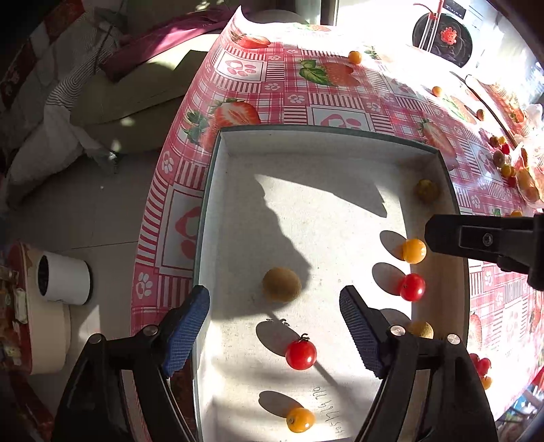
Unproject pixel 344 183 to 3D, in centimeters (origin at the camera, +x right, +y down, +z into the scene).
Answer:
(6.3, -4.3, 17.6)

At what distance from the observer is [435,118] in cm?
20.6

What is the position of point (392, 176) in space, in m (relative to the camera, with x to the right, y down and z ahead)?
(0.116, -0.054, 0.177)

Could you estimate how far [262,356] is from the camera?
13.9 centimetres

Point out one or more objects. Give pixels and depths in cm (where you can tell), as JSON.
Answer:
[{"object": "white cup", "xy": [63, 284]}, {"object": "white tray", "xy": [323, 131], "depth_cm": 15.8}, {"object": "yellow tomato", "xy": [414, 251], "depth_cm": 14.1}, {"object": "red tomato", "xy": [301, 354], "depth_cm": 12.1}, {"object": "brown round fruit", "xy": [281, 284], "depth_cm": 13.2}]

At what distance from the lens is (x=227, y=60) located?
0.226 m

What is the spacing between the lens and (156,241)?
0.138 meters

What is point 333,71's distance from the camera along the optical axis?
0.236 m

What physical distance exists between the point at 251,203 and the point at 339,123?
13.6 cm

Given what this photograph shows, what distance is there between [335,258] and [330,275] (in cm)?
1.4

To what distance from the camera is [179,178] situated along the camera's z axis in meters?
0.162

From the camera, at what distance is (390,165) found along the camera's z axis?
0.180 m

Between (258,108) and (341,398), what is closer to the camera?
(341,398)

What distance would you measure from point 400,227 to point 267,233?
11.7 centimetres

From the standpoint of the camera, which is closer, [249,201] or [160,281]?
[160,281]

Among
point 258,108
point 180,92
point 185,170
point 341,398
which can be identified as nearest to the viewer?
point 341,398

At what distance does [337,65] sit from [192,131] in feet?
0.827

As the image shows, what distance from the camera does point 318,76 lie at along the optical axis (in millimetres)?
232
